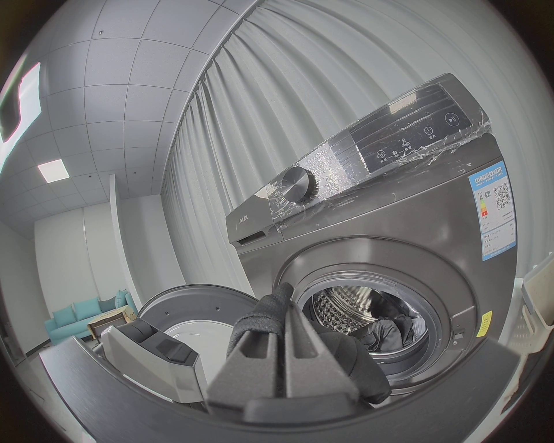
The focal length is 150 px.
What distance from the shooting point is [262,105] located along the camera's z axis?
3.021 ft

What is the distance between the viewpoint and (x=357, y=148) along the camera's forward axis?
0.582 feet

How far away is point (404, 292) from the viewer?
171mm

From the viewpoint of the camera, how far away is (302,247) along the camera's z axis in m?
0.27

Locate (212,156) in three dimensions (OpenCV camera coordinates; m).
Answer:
(-0.649, -0.652, 1.369)

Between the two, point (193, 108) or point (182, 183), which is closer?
point (193, 108)

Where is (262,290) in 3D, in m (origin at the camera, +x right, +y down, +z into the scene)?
(-0.044, 0.199, 0.405)

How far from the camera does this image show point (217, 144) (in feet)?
4.17

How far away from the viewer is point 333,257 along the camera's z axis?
0.25 m

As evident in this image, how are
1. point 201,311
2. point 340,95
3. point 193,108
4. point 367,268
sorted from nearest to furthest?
point 367,268 < point 201,311 < point 340,95 < point 193,108

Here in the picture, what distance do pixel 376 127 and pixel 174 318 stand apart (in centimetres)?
53.5

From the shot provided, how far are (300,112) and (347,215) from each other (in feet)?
2.83

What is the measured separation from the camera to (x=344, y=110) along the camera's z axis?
0.61m

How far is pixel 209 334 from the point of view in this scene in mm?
293

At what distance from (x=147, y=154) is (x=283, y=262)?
336.5 centimetres

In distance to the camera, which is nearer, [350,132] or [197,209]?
[350,132]

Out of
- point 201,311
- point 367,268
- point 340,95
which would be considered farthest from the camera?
point 340,95

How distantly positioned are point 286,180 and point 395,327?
52.3 centimetres

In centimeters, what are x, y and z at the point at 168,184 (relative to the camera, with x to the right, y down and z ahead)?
(-237.7, -79.9, 279.4)

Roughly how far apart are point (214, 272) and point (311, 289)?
6.030 ft

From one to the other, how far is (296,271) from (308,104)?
89.8 centimetres

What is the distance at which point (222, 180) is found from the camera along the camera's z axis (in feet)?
4.22

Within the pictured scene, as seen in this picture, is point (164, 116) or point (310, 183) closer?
point (310, 183)
